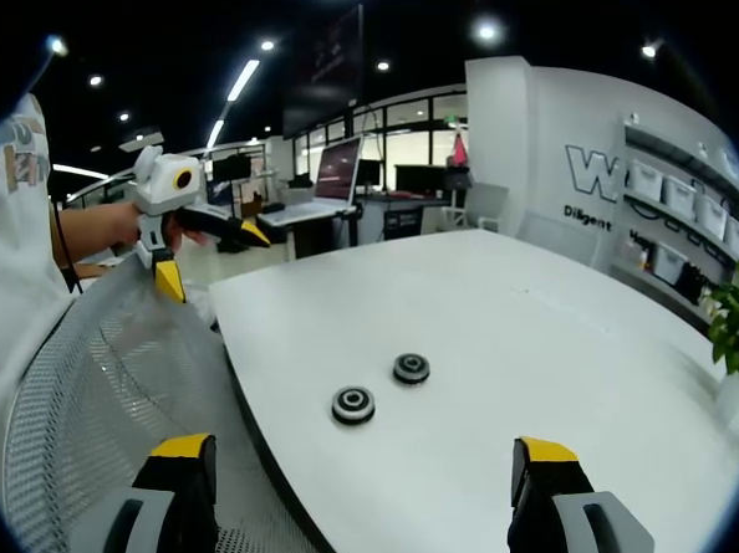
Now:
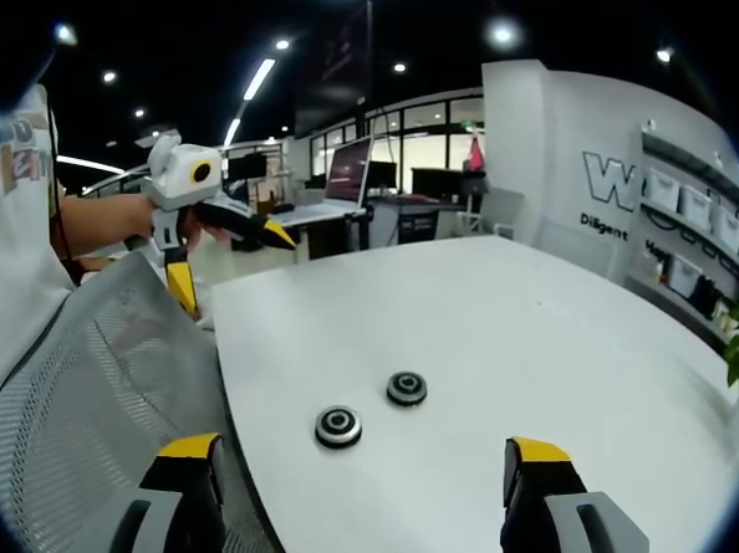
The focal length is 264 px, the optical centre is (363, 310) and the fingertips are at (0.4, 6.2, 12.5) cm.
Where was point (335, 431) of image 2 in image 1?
[351, 408]
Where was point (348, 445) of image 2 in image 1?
[364, 421]
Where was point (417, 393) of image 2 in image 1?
[421, 372]
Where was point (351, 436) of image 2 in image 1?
[366, 412]
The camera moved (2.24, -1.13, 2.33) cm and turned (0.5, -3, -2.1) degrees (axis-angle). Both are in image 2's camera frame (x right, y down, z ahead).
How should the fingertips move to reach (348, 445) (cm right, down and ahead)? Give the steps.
Match in image 1: (364, 421)
Lens distortion: small
Without the rotation = (364, 421) rotated by (-0.5, 3, 2.1) degrees = (374, 424)
Disparity in x = 374 - 348 = 26 px
Pixels from centre = 374 - 363 = 11 px
Depth = (focal length × move right - pixels from centre × move ahead) / disparity = (264 × 2.24 - 11 × 2.33) / 26 = (591.36 - 25.63) / 26 = 565.73 / 26 = 21.8 cm
Right of the camera ≈ -1.3 cm
Down from the camera ≈ 12.4 cm
Offset = (right, down, depth) - fingertips = (-1.3, 12.4, 21.8) - (0.4, 6.2, 12.5) = (-1.7, 6.2, 9.3) cm
If I closed now, would that point be between the fingertips? no
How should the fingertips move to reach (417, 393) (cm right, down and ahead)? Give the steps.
Match in image 1: (421, 372)
Lens distortion: small
Without the rotation = (421, 372) rotated by (-0.5, 3, 2.1) degrees = (433, 378)
Disparity in x = 433 - 417 = 16 px
Pixels from centre = 433 - 363 = 70 px
Depth = (focal length × move right - pixels from centre × move ahead) / disparity = (264 × 2.24 - 70 × 2.33) / 16 = (591.36 - 163.1) / 16 = 428.26 / 16 = 26.8 cm
Right of the camera ≈ 5.7 cm
Down from the camera ≈ 8.8 cm
Offset = (right, down, depth) - fingertips = (5.7, 8.8, 26.8) - (0.4, 6.2, 12.5) = (5.3, 2.6, 14.3) cm
If I closed now, would that point be between the fingertips? no
